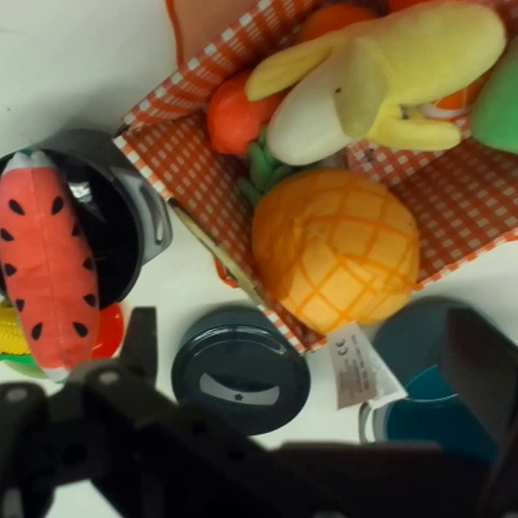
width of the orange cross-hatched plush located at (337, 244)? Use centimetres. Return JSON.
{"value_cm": 8.9}
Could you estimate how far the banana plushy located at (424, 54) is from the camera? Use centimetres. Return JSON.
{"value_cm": 25.0}
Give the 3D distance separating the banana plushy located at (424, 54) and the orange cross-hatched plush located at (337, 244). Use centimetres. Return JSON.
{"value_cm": 9.8}
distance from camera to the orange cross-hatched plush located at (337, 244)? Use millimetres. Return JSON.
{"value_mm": 261}
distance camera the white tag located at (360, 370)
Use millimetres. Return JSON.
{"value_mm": 259}
